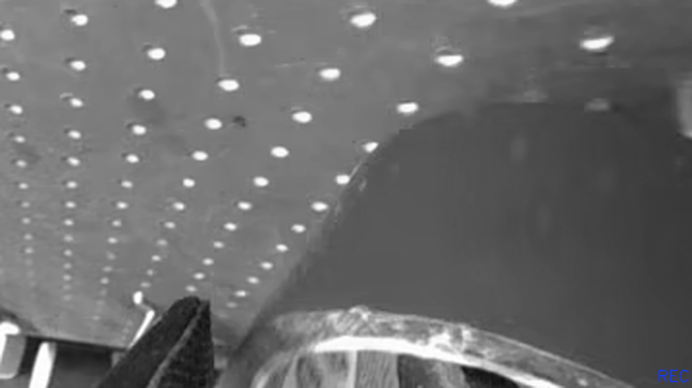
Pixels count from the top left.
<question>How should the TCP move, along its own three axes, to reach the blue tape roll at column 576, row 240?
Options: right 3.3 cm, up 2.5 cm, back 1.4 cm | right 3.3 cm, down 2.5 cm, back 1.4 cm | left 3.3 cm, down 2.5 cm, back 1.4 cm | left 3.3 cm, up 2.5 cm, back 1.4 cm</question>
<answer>right 3.3 cm, up 2.5 cm, back 1.4 cm</answer>
